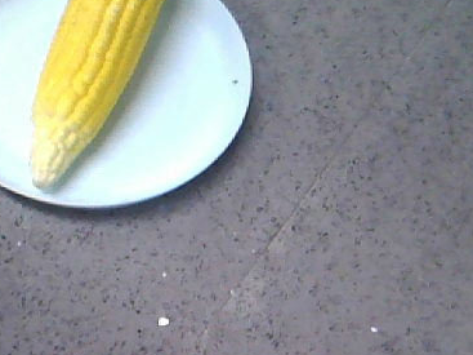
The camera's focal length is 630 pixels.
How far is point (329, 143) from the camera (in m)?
0.384
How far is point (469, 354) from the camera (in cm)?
33.9
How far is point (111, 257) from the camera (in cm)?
34.1
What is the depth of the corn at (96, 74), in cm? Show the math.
Actual size ≈ 4.3 cm
Edges: (47, 55), (124, 86)
Apparent size = √((124 − 47)² + (86 − 55)²) = 83 px
Distance from the camera = focal length × actual size / apparent size = 630 × 4.3 / 83 = 32.6 cm
